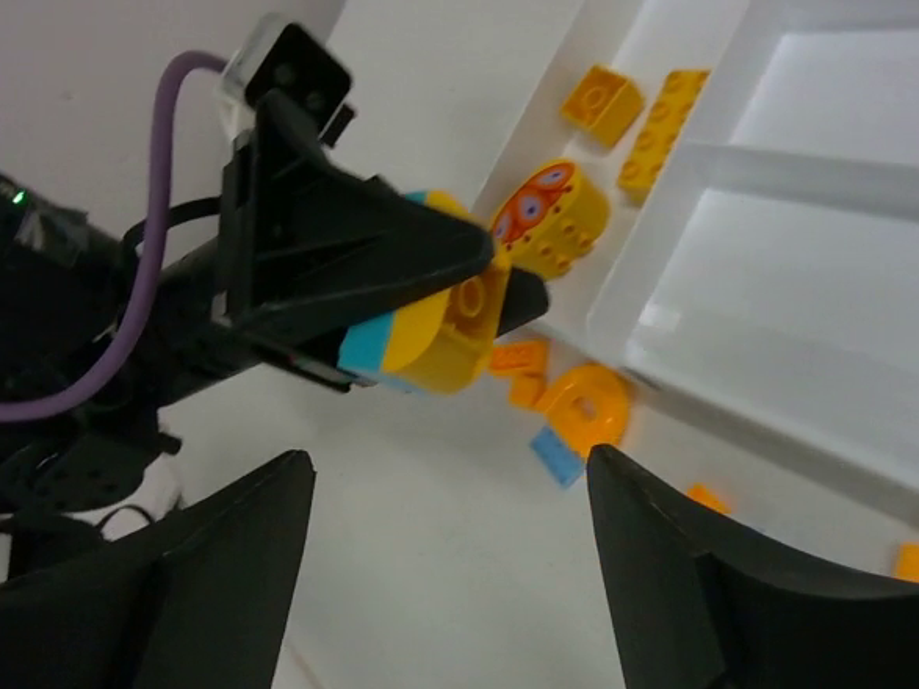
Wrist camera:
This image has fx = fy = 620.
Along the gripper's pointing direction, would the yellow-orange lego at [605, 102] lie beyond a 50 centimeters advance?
No.
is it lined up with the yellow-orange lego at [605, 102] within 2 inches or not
No.
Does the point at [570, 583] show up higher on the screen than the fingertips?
No.
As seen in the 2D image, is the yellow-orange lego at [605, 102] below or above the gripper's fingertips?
Above.
